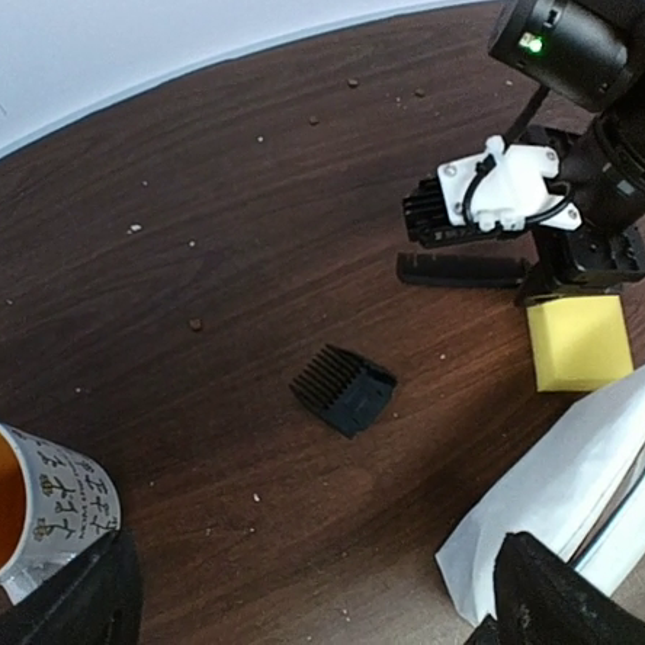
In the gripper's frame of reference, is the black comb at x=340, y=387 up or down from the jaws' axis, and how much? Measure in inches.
The gripper's vertical error to the black comb at x=340, y=387, expressed in its own frame, is 3.7 in down.

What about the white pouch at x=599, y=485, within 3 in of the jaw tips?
no

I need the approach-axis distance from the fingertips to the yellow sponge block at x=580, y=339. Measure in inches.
That'd be 8.4 in.

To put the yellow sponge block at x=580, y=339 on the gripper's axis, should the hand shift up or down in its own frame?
Move down.

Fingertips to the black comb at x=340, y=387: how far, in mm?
I estimate 233 mm.

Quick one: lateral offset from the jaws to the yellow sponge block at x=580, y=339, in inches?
I'd say 7.3 in to the right.

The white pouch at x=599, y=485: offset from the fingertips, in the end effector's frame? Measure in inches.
Shift 5.6 in to the right, 3.1 in down and 3.6 in forward.

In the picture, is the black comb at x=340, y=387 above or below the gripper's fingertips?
The black comb at x=340, y=387 appears above the gripper's fingertips in the picture.

